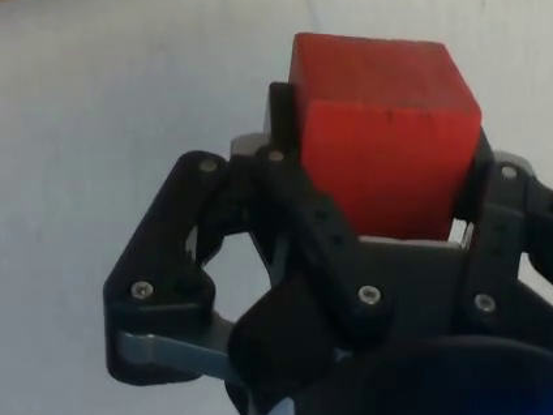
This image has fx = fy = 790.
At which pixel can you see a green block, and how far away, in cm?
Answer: This image doesn't seem to have a green block in it.
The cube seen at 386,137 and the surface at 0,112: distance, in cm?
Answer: The distance is about 31.2 cm.
